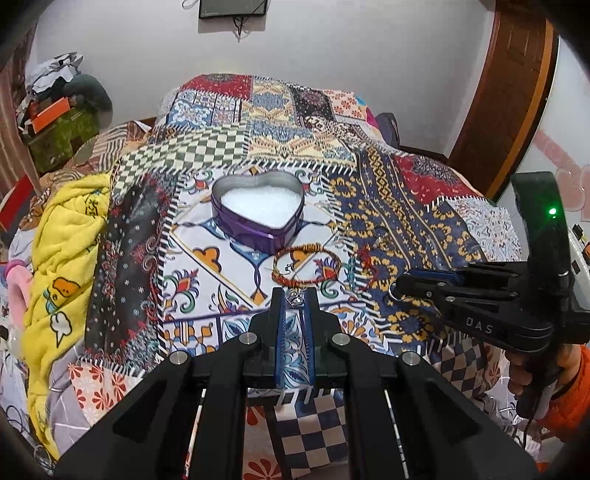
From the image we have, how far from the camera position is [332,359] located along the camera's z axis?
71mm

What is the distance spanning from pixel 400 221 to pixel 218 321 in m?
0.25

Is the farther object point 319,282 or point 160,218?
point 160,218

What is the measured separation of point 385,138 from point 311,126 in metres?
1.07

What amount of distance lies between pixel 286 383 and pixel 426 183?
0.35 meters

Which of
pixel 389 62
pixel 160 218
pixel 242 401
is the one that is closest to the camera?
pixel 242 401

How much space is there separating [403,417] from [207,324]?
15.6cm

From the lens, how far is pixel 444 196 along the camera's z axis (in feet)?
0.96

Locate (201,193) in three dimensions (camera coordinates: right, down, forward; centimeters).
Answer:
(-11.5, -5.4, 25.6)

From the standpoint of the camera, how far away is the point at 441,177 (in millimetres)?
336

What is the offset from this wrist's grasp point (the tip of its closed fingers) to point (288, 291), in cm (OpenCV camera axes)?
(-0.6, 1.0, 5.5)

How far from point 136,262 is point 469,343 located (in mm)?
353

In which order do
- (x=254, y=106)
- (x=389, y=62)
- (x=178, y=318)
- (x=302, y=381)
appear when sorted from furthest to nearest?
(x=389, y=62), (x=254, y=106), (x=178, y=318), (x=302, y=381)

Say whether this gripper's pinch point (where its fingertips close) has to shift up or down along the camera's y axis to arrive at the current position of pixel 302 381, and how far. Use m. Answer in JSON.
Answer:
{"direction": "down", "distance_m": 0.069}

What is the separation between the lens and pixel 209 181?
274 millimetres

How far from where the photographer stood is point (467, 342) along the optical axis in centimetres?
15.0

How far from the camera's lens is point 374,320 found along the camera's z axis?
17.9 centimetres

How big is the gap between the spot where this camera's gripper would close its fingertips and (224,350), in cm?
6.4

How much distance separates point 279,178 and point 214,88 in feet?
1.91

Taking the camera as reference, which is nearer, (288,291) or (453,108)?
(288,291)

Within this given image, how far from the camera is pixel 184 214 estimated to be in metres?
0.23

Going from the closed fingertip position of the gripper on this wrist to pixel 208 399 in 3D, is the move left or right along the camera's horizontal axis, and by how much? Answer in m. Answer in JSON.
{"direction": "left", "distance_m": 0.025}

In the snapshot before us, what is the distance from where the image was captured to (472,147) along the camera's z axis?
57.33 inches

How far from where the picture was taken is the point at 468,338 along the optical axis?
15.3 cm

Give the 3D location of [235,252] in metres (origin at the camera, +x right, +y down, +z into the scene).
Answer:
(-0.057, 0.014, 0.206)

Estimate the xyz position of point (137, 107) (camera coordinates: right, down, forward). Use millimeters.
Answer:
(-1105, -908, 1090)

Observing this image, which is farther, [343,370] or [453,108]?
[453,108]
